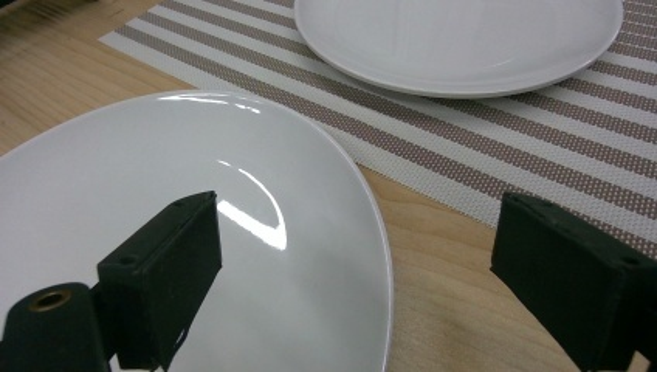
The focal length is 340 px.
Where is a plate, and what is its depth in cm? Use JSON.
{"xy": [439, 48], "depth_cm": 21.1}
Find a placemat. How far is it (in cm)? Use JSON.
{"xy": [555, 143], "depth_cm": 16.8}
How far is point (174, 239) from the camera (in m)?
0.07
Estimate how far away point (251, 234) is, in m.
0.15
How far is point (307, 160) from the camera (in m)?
0.15
